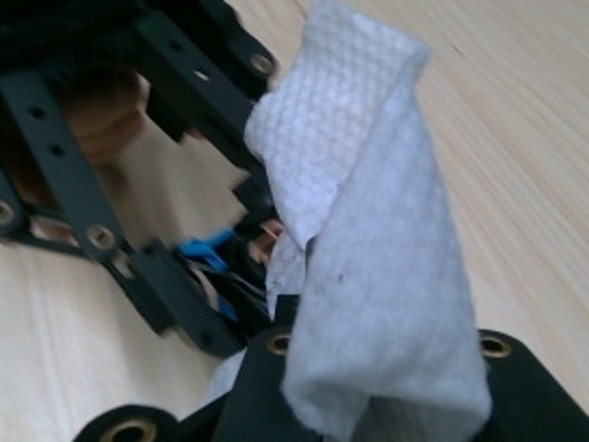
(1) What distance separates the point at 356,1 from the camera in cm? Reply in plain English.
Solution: Around 33.1 cm.
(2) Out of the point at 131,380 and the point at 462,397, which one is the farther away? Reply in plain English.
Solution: The point at 131,380 is farther.
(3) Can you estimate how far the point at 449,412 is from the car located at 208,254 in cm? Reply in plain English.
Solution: Close to 8.5 cm.
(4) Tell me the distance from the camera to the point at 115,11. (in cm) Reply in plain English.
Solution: It's 13.0 cm away.
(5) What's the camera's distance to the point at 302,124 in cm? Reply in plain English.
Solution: About 10.4 cm from the camera.
